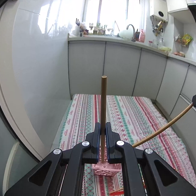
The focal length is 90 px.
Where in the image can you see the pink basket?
[106, 168]

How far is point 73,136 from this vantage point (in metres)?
0.37

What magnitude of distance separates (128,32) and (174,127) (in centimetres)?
140.1

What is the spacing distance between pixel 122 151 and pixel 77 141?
0.33 m

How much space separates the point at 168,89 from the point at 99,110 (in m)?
0.96

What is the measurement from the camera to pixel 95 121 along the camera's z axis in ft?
1.53

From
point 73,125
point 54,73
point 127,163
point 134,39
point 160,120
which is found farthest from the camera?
point 134,39

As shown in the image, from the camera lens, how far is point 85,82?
1087 millimetres

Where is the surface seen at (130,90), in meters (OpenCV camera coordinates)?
(0.417, -0.103, 1.129)

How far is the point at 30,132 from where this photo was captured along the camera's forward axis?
239mm

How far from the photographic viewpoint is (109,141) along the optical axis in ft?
0.26

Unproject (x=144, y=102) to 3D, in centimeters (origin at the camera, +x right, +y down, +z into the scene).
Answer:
(35.2, 3.1, 64.6)

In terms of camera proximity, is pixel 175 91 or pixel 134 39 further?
pixel 134 39

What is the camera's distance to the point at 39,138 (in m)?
0.29

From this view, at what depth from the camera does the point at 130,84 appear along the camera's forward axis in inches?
42.99

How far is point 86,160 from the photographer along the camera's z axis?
0.06 m

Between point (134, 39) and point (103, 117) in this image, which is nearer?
point (103, 117)

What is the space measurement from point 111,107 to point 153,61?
85.4 cm
